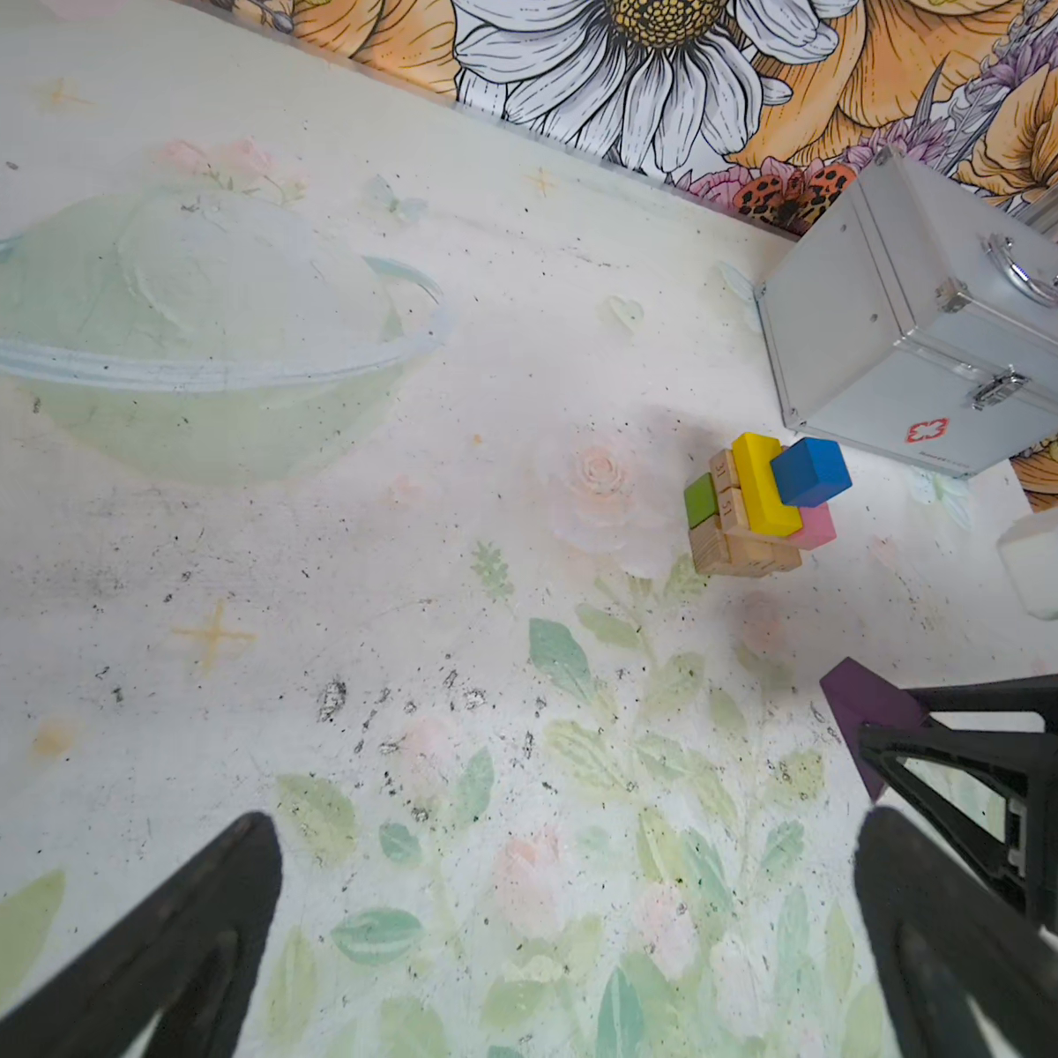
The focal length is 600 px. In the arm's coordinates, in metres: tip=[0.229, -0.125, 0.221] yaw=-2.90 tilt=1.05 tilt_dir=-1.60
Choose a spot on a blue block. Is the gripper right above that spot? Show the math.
Blue block: pixel (808, 468)
Spot straight below the gripper: (361, 868)
Gap right in the picture: about 0.210 m
Gap up in the picture: about 0.191 m
Picture right, in the arm's axes = (cos(yaw), sin(yaw)) = (cos(-2.90), sin(-2.90)) = (-0.971, -0.239)
Picture up, in the arm's axes = (-sin(yaw), cos(yaw)) = (0.239, -0.971)
Move = gap right * picture right + gap up * picture up = 0.210 * (-0.971, -0.239) + 0.191 * (0.239, -0.971) = (-0.158, -0.236) m
Target = tip + move = (0.229, -0.125) + (-0.158, -0.236) = (0.071, -0.361) m
Distance to move = sqrt((-0.158)^2 + (-0.236)^2) = 0.284 m
Lined up (within 0.02 m)? 0.284 >= 0.02, so no
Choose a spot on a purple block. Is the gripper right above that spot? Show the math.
Purple block: pixel (867, 699)
Spot straight below the gripper: (361, 868)
Gap right in the picture: about 0.201 m
Gap up in the picture: about 0.062 m
Picture right, in the arm's axes = (cos(yaw), sin(yaw)) = (cos(-2.90), sin(-2.90)) = (-0.971, -0.239)
Picture up, in the arm's axes = (-sin(yaw), cos(yaw)) = (0.239, -0.971)
Move = gap right * picture right + gap up * picture up = 0.201 * (-0.971, -0.239) + 0.062 * (0.239, -0.971) = (-0.180, -0.108) m
Target = tip + move = (0.229, -0.125) + (-0.180, -0.108) = (0.049, -0.233) m
Distance to move = sqrt((-0.180)^2 + (-0.108)^2) = 0.210 m
Lined up (within 0.02 m)? 0.210 >= 0.02, so no
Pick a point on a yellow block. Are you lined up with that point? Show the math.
Yellow block: pixel (772, 519)
Spot straight below the gripper: (361, 868)
Gap right in the picture: about 0.200 m
Gap up in the picture: about 0.170 m
Picture right, in the arm's axes = (cos(yaw), sin(yaw)) = (cos(-2.90), sin(-2.90)) = (-0.971, -0.239)
Picture up, in the arm's axes = (-sin(yaw), cos(yaw)) = (0.239, -0.971)
Move = gap right * picture right + gap up * picture up = 0.200 * (-0.971, -0.239) + 0.170 * (0.239, -0.971) = (-0.154, -0.213) m
Target = tip + move = (0.229, -0.125) + (-0.154, -0.213) = (0.075, -0.338) m
Distance to move = sqrt((-0.154)^2 + (-0.213)^2) = 0.263 m
Lined up (within 0.02 m)? 0.263 >= 0.02, so no
